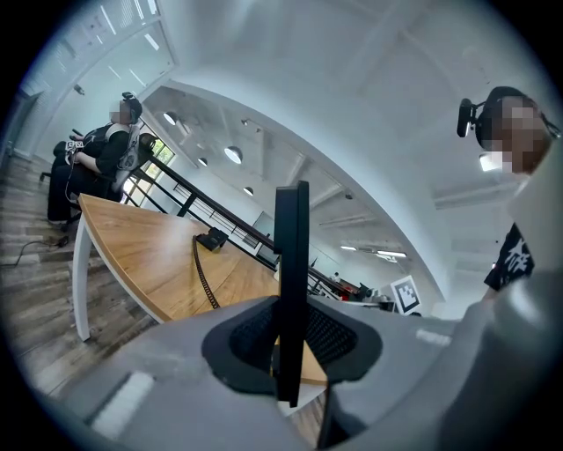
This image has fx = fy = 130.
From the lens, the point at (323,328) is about 0.08 metres away.
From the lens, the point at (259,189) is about 4.89 metres away.
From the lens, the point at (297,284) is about 0.09 metres away.
